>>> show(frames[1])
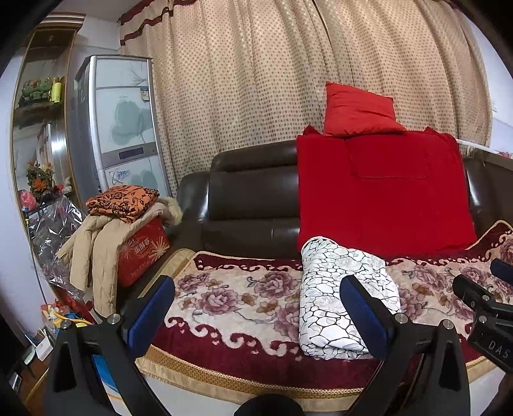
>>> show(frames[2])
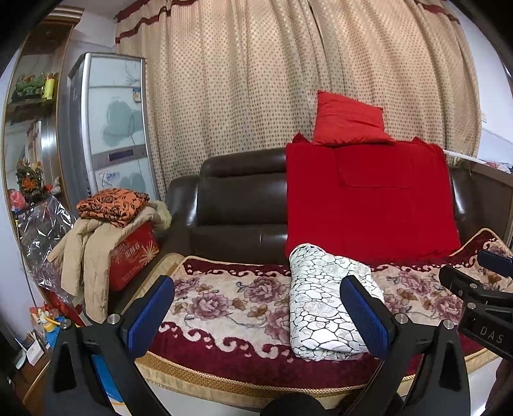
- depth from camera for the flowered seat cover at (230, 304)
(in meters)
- 0.56 m from the camera.
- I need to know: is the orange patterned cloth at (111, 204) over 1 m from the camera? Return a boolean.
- False
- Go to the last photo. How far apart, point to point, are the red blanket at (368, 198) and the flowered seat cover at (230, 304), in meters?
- 0.67 m
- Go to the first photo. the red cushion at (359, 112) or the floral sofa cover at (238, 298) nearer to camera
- The floral sofa cover is closest.
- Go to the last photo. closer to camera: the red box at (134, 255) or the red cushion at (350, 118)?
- It's the red box.
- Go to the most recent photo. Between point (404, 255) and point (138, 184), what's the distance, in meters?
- Estimated: 1.40 m.
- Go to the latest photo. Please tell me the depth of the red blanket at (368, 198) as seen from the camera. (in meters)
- 0.72 m from the camera.
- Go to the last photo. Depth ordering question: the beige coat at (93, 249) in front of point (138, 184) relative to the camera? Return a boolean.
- True
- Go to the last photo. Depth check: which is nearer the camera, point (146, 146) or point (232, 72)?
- Closer: point (232, 72)
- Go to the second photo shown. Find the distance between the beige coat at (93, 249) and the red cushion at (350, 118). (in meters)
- approx 1.18 m
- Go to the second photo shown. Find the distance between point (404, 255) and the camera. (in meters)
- Depth: 0.62 m.
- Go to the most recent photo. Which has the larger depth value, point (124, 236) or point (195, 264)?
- Looks like point (195, 264).
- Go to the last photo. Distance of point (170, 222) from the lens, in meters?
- Point (170, 222) sits about 0.90 m away.
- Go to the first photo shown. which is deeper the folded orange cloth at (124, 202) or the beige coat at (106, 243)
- The folded orange cloth is more distant.
